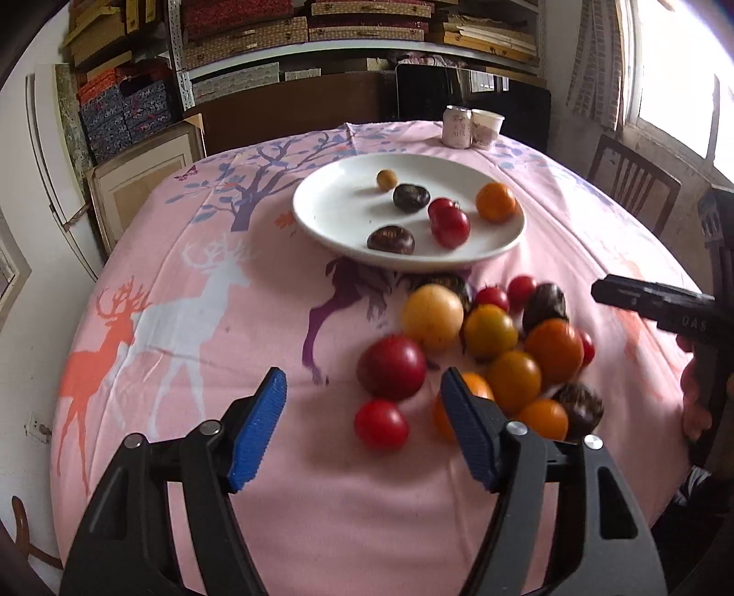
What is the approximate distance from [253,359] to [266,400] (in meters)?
0.111

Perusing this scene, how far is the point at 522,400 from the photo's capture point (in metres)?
0.137

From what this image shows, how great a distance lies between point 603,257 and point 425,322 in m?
0.291

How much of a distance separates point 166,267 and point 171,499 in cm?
24.8

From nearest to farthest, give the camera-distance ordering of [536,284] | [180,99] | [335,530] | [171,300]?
[335,530] < [536,284] < [171,300] < [180,99]

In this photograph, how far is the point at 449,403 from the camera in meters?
0.100

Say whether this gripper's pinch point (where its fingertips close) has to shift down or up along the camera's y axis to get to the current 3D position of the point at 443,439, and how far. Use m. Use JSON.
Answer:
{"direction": "down", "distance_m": 0.047}

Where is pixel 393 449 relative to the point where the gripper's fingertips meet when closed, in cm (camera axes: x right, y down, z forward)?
(1.8, 5.0, 1.6)

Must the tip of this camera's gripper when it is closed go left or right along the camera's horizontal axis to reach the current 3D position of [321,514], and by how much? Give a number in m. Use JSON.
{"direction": "left", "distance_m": 0.022}

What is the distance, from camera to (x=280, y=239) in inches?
11.53

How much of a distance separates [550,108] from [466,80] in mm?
1318

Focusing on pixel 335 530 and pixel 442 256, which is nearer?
pixel 335 530

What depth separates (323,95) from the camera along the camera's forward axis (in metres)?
0.973

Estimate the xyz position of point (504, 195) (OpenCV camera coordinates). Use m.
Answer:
(0.154, -0.116, 0.264)

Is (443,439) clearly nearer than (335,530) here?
No

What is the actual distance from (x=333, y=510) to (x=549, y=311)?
19.1 cm

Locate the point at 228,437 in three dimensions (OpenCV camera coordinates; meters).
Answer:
(-0.040, 0.040, 0.069)

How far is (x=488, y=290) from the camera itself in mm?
202

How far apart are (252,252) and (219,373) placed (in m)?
0.143

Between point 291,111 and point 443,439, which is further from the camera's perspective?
point 291,111

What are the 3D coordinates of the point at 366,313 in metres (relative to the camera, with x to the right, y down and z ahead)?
(0.003, 0.009, 0.221)

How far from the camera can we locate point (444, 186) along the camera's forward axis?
35.4 cm

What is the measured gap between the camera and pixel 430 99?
100.3 centimetres

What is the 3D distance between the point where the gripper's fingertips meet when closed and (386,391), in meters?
0.029

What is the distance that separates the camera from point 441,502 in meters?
0.122

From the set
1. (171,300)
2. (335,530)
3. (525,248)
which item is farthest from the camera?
(525,248)

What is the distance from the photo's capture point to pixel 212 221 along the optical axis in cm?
33.3
